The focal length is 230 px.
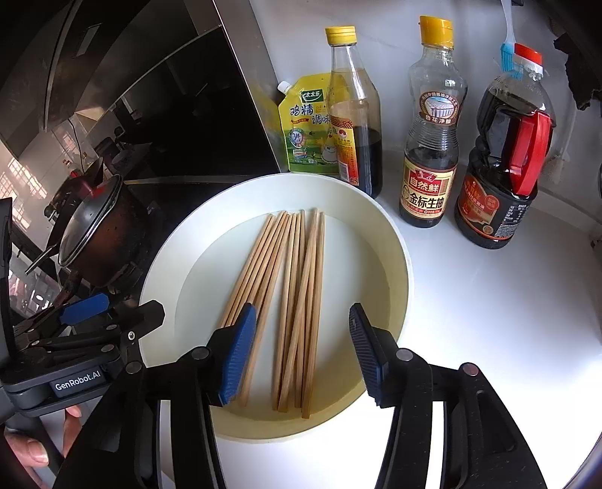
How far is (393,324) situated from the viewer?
0.609ft

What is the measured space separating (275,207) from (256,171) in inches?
5.43

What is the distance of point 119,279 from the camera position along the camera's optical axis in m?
0.299

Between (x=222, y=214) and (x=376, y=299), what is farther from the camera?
(x=222, y=214)

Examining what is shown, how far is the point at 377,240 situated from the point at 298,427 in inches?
7.72

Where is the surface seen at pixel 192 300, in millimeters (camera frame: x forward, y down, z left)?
(274, 57, 143)

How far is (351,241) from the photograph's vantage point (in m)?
0.269

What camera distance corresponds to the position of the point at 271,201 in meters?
0.310

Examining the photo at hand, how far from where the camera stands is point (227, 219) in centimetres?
31.6

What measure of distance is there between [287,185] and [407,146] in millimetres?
155

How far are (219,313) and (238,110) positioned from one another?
295mm

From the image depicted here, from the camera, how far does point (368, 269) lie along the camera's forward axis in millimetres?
245

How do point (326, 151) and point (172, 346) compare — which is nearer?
point (172, 346)

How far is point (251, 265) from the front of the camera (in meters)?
0.277

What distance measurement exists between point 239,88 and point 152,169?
60.5 centimetres

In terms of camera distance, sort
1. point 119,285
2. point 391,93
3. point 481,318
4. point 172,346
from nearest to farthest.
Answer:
point 481,318, point 172,346, point 391,93, point 119,285

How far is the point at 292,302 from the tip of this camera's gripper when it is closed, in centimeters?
11.1

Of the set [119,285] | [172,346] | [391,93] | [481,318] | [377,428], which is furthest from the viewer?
[119,285]

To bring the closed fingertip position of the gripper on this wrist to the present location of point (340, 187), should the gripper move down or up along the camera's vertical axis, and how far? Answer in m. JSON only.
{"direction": "up", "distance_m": 0.114}

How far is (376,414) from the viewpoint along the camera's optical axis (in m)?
0.181

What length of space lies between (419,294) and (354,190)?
0.138 m

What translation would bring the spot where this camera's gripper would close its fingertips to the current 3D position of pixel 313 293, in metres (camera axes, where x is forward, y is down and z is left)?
(0.111, 0.003, -0.010)

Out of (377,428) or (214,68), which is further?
(214,68)

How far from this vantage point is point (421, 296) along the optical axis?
236 mm

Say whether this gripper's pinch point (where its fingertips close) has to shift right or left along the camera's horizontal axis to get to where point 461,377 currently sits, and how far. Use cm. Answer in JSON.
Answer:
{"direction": "right", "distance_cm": 5.7}

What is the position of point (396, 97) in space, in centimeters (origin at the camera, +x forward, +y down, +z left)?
(26.5, -23.6, -14.0)

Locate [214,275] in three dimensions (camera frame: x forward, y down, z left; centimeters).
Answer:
(28.8, 2.5, 11.5)
